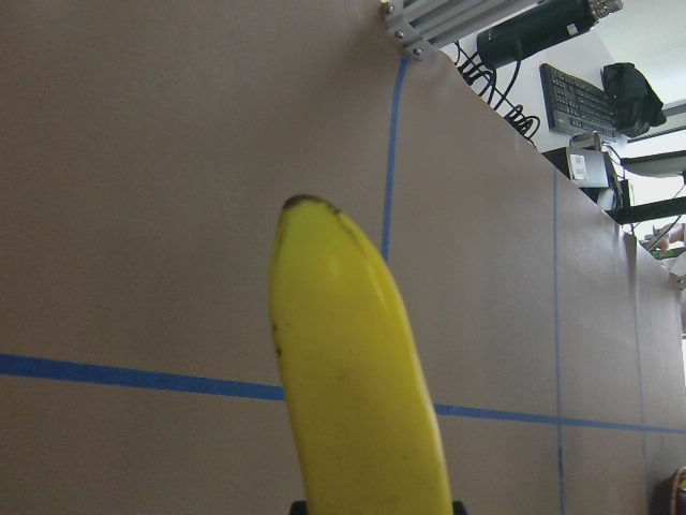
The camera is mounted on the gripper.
Query: From where the camera sits, does the spot at <64, 412> lie nearer than the spot at <325, 322>? Reply YES or NO.
Result: NO
Query: Camera distance of the spot at <600, 397> (meters)? No need to be exact.
Result: 0.84 meters
Query: Judging from the image, how far is the spot at <64, 412> from the spot at <66, 122> (meters)? No need to be exact.
Result: 0.16 meters
Query: Distance of the spot at <424, 209> from the lens (meters)? No need to be exact.
Result: 0.54 meters
